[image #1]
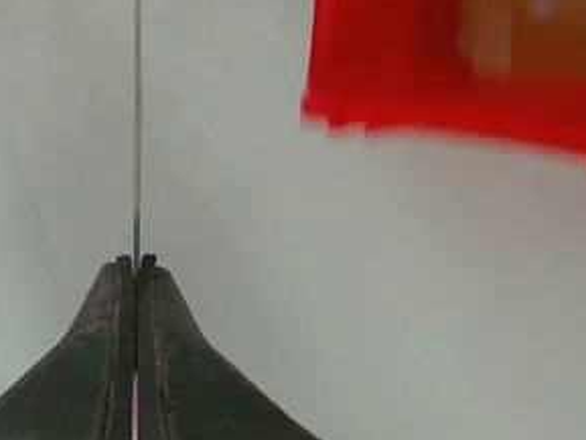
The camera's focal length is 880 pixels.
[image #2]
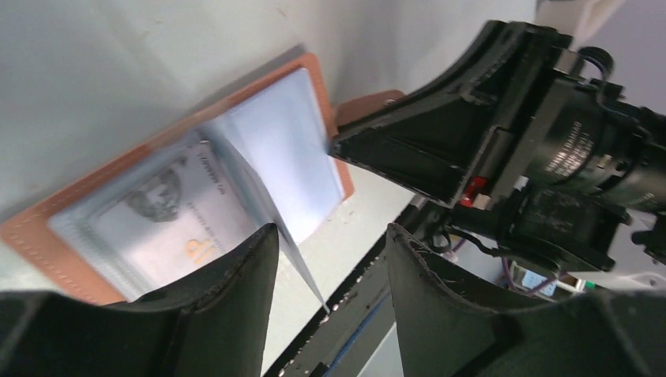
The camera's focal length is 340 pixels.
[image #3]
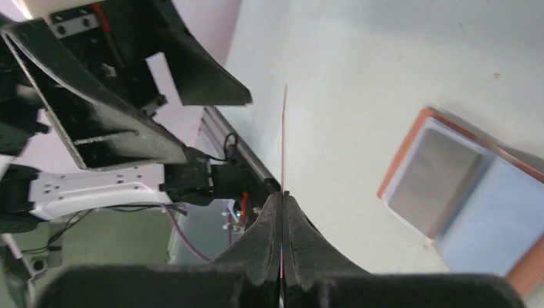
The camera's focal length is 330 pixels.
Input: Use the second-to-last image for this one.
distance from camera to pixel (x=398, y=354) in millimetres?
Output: Around 427 mm
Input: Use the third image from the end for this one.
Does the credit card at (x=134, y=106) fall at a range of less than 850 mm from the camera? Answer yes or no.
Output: Yes
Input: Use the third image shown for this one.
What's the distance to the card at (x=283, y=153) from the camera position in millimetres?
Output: Around 533 mm
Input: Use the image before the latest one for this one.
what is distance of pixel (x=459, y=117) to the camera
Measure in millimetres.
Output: Around 186 mm
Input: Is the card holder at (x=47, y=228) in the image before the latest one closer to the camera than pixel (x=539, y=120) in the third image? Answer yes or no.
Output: Yes
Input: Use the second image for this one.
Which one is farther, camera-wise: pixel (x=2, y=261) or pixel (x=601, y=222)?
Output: Pixel (x=601, y=222)
